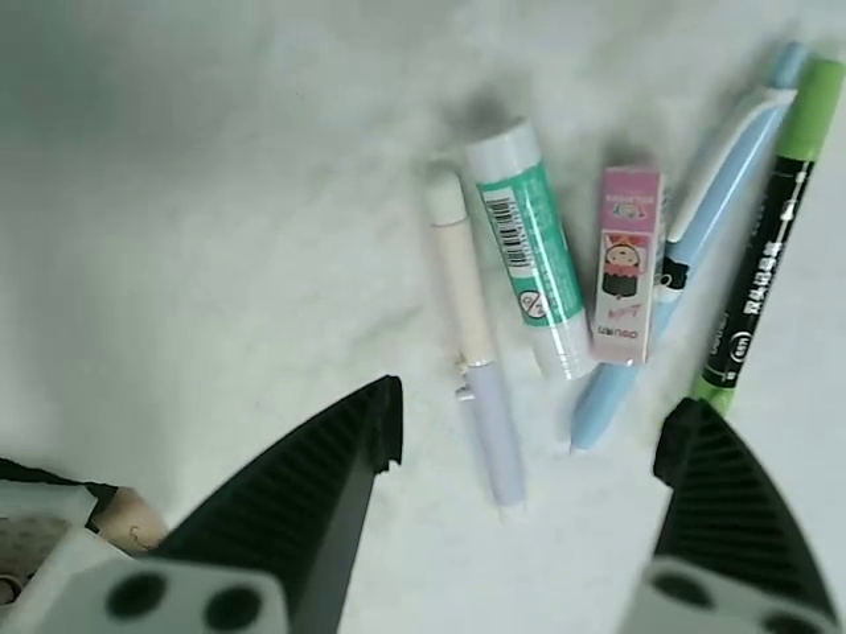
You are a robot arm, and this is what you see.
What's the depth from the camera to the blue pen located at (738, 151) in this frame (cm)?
about 16.6 centimeters
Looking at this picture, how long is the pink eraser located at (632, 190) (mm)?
about 57 millimeters
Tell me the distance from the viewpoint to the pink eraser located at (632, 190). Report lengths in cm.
about 16.2 centimeters
